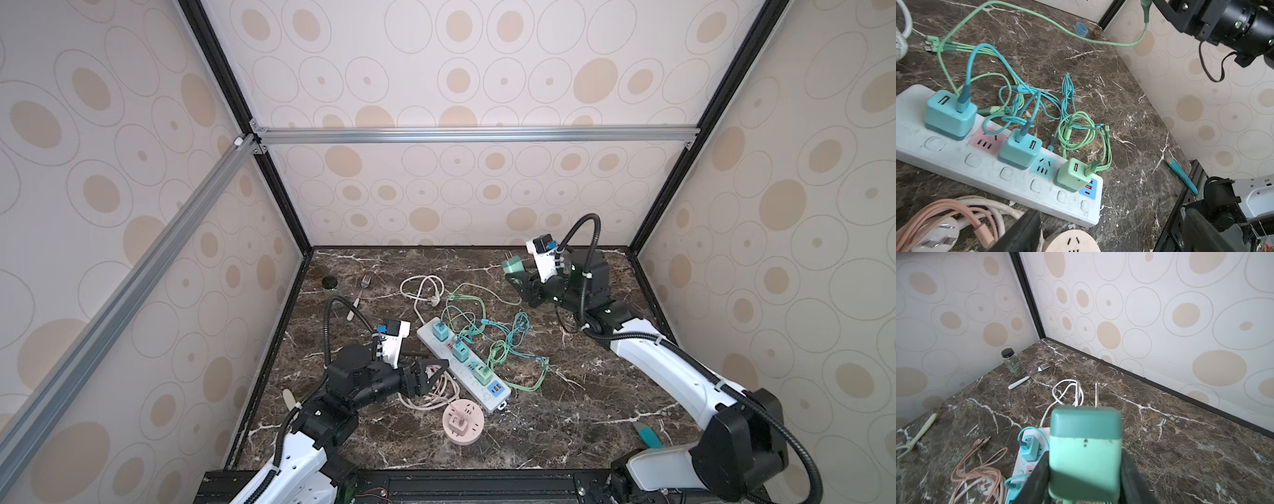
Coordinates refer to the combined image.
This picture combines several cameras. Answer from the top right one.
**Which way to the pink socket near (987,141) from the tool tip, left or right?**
Left!

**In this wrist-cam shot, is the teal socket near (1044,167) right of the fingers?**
No.

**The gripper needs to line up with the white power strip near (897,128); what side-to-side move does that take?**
From here, 0.226 m to the left.

